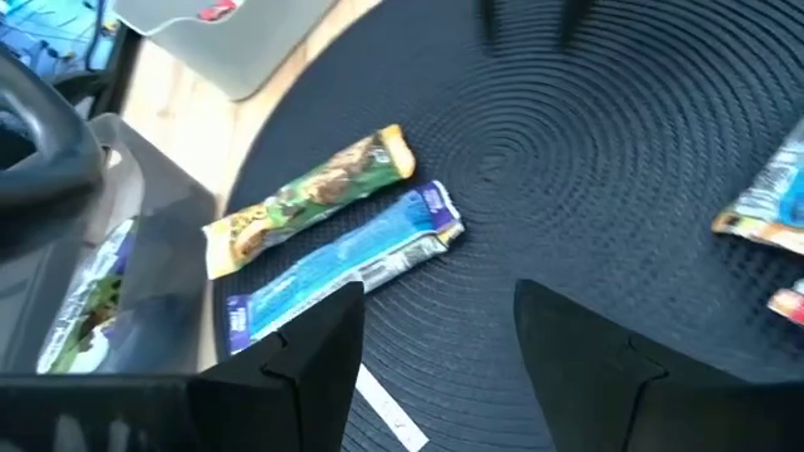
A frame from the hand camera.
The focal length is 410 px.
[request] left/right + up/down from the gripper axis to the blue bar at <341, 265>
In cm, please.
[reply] left by 4.2 cm and down by 3.1 cm
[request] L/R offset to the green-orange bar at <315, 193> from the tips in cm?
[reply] left by 6.1 cm
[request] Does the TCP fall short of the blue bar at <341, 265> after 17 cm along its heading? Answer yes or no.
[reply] no
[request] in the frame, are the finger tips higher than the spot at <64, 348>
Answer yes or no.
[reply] yes
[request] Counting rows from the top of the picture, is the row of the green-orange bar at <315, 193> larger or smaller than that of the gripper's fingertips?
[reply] smaller
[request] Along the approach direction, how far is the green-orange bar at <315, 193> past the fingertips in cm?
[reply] 12.5 cm
